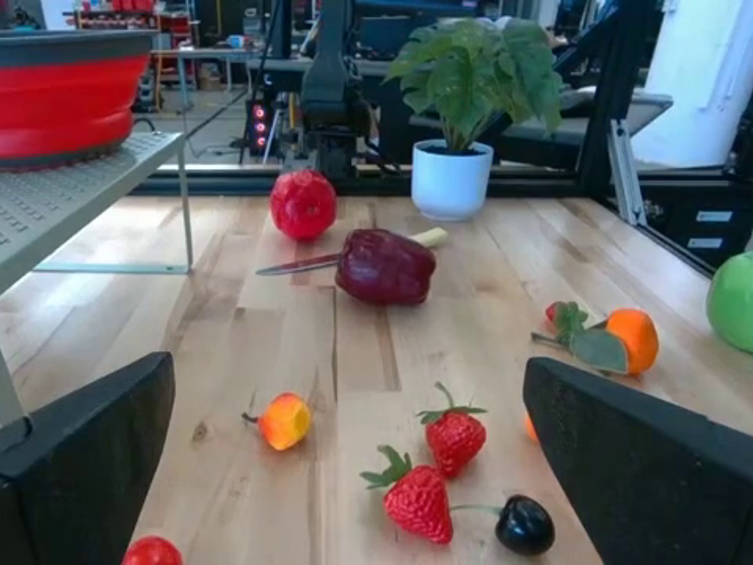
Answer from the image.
Along the direction of approach, how far does the strawberry at (418,510) lie ahead of the tips?
9.0 centimeters along the approach axis.
On the wrist camera, does the arm need to shift up or down to be pointed dead at the strawberry at (418,510)?
Camera frame says down.
State whether the strawberry at (418,510) appears left or right of the gripper.
Right!
